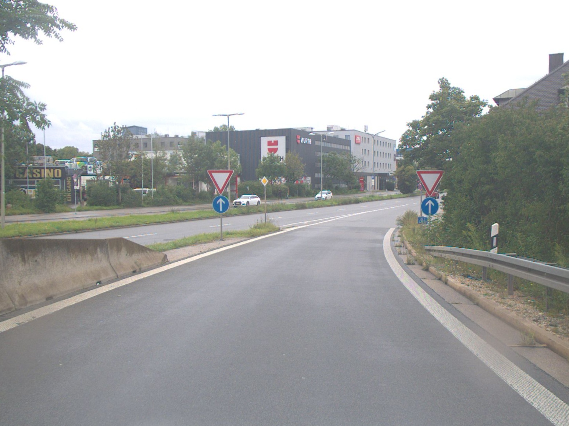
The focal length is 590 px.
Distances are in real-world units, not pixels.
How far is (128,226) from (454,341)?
104 ft

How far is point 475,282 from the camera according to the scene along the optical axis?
40.4 ft

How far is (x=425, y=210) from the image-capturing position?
24895 millimetres

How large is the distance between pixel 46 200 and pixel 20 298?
160ft

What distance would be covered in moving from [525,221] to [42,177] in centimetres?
5625

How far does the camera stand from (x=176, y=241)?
2567cm

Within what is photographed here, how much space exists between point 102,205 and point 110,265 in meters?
52.9

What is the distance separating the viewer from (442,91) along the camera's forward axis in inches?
947

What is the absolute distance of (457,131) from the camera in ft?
69.5

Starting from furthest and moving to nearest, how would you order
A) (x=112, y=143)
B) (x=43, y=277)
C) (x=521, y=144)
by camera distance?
(x=112, y=143), (x=521, y=144), (x=43, y=277)

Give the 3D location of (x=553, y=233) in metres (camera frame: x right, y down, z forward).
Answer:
(6.28, 0.45, 13.73)

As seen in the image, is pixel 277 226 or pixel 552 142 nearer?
pixel 552 142

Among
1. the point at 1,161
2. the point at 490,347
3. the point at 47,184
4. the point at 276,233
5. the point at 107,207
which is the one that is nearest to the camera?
the point at 490,347

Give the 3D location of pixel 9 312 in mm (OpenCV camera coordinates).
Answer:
(-3770, 1303, 8236)

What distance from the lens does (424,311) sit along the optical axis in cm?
917

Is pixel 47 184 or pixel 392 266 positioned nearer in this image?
pixel 392 266

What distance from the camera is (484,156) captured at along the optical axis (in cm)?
1830

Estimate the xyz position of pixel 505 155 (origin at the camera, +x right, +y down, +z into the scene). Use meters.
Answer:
(6.02, -1.51, 16.01)

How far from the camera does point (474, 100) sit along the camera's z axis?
936 inches

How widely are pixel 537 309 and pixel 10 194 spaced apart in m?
54.6

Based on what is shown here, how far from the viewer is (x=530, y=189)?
16552 millimetres

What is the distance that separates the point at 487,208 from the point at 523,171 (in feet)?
13.4

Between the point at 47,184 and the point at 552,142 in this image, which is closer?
the point at 552,142
